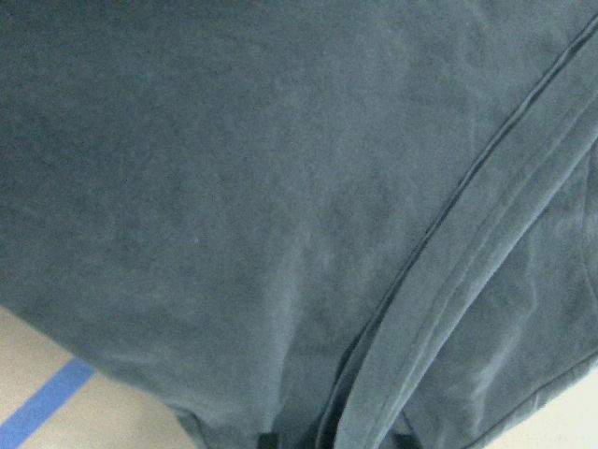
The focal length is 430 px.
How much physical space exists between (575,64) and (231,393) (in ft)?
0.721

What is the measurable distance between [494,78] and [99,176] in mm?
172

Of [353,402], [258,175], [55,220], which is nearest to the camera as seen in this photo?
[55,220]

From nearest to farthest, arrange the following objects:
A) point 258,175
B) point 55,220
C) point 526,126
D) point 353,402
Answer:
point 55,220 < point 258,175 < point 353,402 < point 526,126

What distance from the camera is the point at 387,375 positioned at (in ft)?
0.604

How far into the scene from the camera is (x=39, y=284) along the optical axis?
0.420 feet

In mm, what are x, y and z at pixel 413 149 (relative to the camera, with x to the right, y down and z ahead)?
(49, -32, 186)

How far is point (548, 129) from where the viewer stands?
0.683 ft

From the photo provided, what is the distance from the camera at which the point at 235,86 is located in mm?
153

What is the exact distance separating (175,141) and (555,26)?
0.187 m

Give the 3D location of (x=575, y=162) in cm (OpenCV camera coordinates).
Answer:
(13.6, -3.0, 21.3)

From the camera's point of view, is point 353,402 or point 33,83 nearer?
point 33,83

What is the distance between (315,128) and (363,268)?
62 millimetres

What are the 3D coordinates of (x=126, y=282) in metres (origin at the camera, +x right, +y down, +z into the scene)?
(-0.055, 0.019, 0.137)

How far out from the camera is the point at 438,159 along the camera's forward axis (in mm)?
191

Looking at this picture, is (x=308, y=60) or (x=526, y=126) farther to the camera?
(x=526, y=126)

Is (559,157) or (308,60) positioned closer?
(308,60)

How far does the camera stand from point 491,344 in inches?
8.42

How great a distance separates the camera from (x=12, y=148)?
127 millimetres

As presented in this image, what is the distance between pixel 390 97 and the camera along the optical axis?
17.9cm

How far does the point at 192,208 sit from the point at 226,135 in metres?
0.029

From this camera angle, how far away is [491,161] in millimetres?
200

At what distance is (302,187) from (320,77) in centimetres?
4.2
